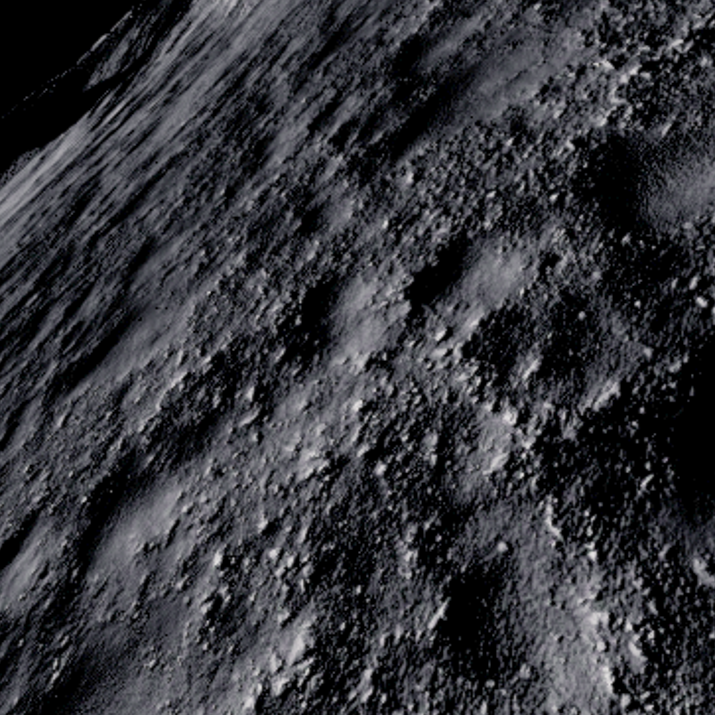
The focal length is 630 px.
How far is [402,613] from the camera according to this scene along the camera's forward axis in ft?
9.31

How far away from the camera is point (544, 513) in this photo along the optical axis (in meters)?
2.83

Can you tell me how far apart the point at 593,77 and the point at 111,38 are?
3986 centimetres

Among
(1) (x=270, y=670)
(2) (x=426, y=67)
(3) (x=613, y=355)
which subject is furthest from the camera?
(2) (x=426, y=67)

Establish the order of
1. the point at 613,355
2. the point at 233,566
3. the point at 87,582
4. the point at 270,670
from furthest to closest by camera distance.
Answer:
1. the point at 87,582
2. the point at 233,566
3. the point at 613,355
4. the point at 270,670

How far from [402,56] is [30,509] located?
6338 mm

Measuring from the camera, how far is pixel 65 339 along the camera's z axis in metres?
7.52

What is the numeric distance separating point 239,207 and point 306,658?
543 centimetres

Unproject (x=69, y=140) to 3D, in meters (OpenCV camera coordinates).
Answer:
(-12.94, -9.75, 26.38)

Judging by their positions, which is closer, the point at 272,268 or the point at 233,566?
the point at 233,566

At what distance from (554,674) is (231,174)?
23.5ft

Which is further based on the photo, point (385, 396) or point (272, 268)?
point (272, 268)

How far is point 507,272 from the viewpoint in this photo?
13.1ft

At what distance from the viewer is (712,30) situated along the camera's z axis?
4559 millimetres

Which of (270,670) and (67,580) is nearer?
(270,670)

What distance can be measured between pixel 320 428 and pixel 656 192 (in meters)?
2.33

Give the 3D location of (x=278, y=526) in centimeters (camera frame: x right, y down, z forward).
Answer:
(-47, 95, 356)

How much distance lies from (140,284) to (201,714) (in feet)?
17.8

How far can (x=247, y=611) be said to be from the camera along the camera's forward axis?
3.27m

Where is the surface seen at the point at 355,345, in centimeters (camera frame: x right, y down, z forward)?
(-4, -9, 431)

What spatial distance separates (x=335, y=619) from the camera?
298cm

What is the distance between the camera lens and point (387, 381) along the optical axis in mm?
3904

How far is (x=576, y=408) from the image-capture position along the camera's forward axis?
3.10 meters
